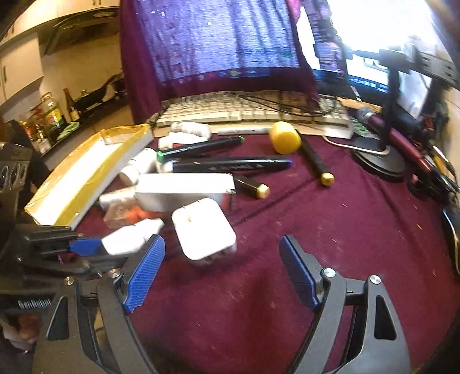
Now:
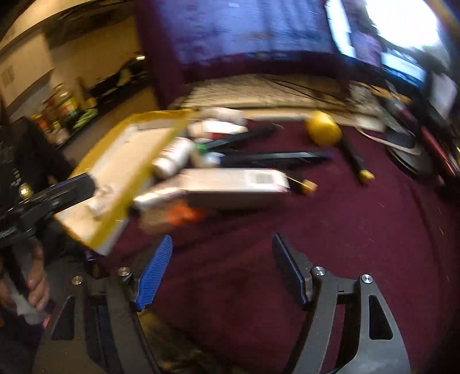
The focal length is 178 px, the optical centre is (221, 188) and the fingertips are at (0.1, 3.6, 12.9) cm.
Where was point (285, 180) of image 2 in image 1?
[233, 183]
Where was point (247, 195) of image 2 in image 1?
[194, 196]
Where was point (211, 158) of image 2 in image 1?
[169, 165]
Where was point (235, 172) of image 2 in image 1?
[184, 176]
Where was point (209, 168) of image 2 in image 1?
[164, 173]
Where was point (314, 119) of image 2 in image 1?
[275, 128]
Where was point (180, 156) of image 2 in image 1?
[144, 164]
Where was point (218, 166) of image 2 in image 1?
[172, 172]
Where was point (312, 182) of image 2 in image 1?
[268, 186]
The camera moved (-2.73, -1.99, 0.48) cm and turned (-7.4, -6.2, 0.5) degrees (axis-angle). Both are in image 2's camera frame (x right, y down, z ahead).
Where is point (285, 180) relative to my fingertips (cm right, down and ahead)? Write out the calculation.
Same point in image 1: (233, 183)
Lens distortion: too large to triangulate
Depth by eye ≈ 15.6 cm
Right of the camera ≈ 6.0 cm
Down from the camera ≈ -0.8 cm
From the fingertips = (right, down, depth) − fingertips = (6.0, -0.8, 15.6) − (0.1, 3.6, 12.9) = (5.9, -4.4, 2.7) cm
Between the fingers? no
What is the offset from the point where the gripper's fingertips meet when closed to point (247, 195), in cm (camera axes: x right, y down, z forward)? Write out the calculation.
Same point in image 1: (194, 196)
Lens distortion: small
With the camera's turn undone = (194, 196) rotated by (7.4, 6.2, -0.5) degrees = (213, 173)
Disparity in x = 213 − 247 = -34 px
Pixels from centre = 213 − 221 = -8 px
Depth = (focal length × move right − pixels from centre × move ahead) / disparity = (178 × (-2.73) − (-8) × 0.48) / (-34) = (-485.94 − (-3.84)) / (-34) = -482.1 / (-34) = 14.2 cm
Right of the camera = (x − centre x) × depth / focal length = (247 − 221) × 14.2 / 178 = 2.1 cm
Down from the camera = (y − centre y) × depth / focal length = (195 − 188) × 14.2 / 178 = 0.6 cm
From the fingertips = (right, down, depth) − fingertips = (2.1, 0.6, 14.2) − (0.1, 3.6, 12.9) = (2.0, -3.0, 1.3) cm
Between the fingers? no
